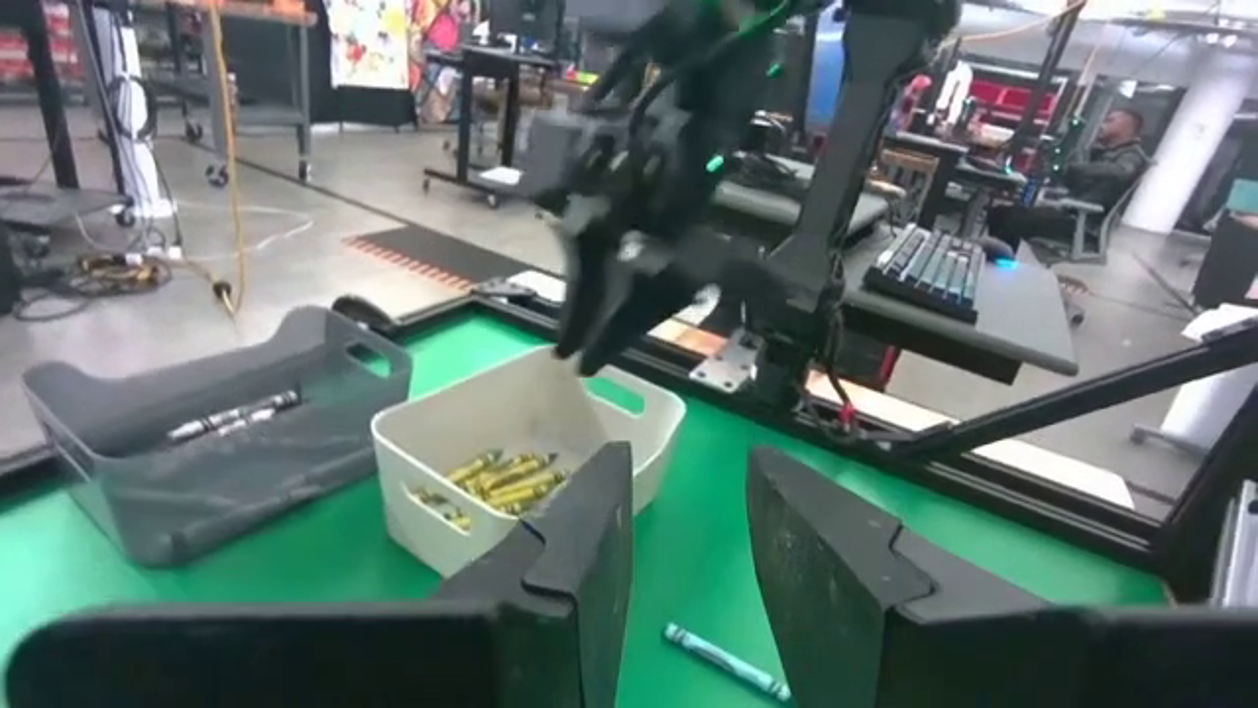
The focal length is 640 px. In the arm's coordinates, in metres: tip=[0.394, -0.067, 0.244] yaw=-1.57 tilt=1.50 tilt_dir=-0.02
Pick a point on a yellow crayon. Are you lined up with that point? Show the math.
Yellow crayon: at (486, 459)
Spot straight below the gripper: below the image
Gap right in the image ≈ -0.077 m
Gap up in the image ≈ 0.325 m
Image right, in the arm's axes = (cos(yaw), sin(yaw)) = (cos(-1.57), sin(-1.57)) = (0.001, -1.000)
Image up, in the arm's axes = (-sin(yaw), cos(yaw)) = (1.000, 0.001)
Move = gap right * image right + gap up * image up = -0.077 * (0.001, -1.000) + 0.325 * (1.000, 0.001) = (0.325, 0.077) m
Goal = tip + move = (0.394, -0.067) + (0.325, 0.077) = (0.719, 0.010) m
Length of the move = sqrt(0.325^2 + 0.077^2) = 0.334 m
Lined up (within 0.02 m)? 0.334 >= 0.02, so no
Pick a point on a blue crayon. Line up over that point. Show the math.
Blue crayon: at (700, 648)
Spot straight below the gripper: below the image
Gap right in the image ≈ 0.081 m
Gap up in the image ≈ 0.180 m
Image right, in the arm's axes = (cos(yaw), sin(yaw)) = (cos(-1.57), sin(-1.57)) = (0.001, -1.000)
Image up, in the arm's axes = (-sin(yaw), cos(yaw)) = (1.000, 0.001)
Move = gap right * image right + gap up * image up = 0.081 * (0.001, -1.000) + 0.180 * (1.000, 0.001) = (0.180, -0.081) m
Goal = tip + move = (0.394, -0.067) + (0.180, -0.081) = (0.574, -0.148) m
Length of the move = sqrt(0.180^2 + (-0.081)^2) = 0.197 m
Lined up already (within 0.02 m)? 0.197 >= 0.02, so no
